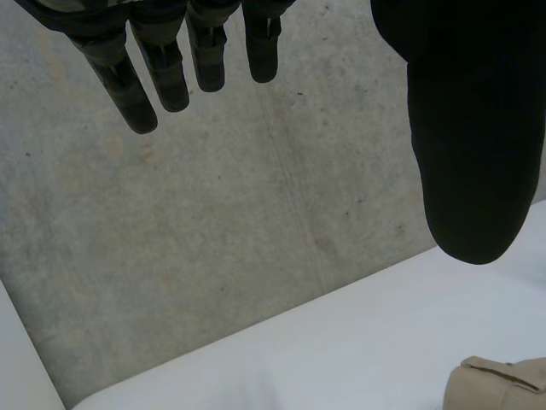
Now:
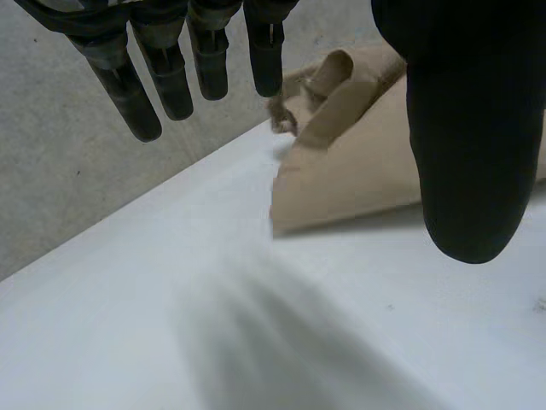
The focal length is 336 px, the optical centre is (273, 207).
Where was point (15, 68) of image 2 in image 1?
[198, 198]
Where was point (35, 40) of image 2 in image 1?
[218, 177]
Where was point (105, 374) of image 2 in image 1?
out of view
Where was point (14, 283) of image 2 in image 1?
[149, 384]
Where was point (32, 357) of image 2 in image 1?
out of view
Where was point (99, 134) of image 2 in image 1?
[247, 257]
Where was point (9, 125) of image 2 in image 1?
[181, 243]
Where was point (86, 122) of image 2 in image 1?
[239, 246]
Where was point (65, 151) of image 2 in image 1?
[216, 269]
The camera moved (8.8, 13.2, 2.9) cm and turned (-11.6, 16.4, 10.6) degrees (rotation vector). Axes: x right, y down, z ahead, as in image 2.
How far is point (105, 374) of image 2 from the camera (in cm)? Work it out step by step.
Match in image 1: out of view, so can't triangulate
Depth by eye ≈ 26.7 cm
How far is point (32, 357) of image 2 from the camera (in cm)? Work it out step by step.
Match in image 1: out of view, so can't triangulate
Depth by eye ≈ 33.2 cm
